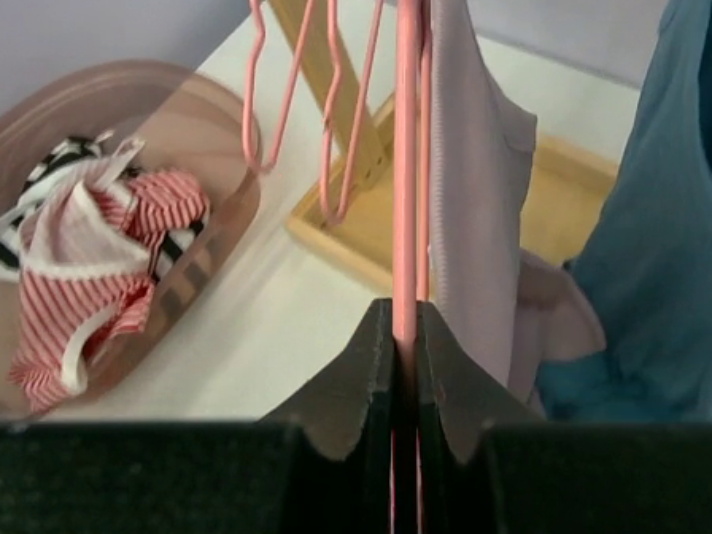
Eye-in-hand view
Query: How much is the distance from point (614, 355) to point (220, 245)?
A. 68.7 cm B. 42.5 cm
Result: B.
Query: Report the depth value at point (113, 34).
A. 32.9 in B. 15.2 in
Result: A.
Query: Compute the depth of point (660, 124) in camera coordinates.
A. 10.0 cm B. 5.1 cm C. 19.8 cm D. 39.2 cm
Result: D.
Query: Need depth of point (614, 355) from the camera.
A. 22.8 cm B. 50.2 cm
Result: B.
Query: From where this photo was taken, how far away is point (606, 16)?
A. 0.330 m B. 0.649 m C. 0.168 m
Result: B.
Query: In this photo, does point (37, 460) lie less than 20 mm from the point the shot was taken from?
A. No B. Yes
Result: A.
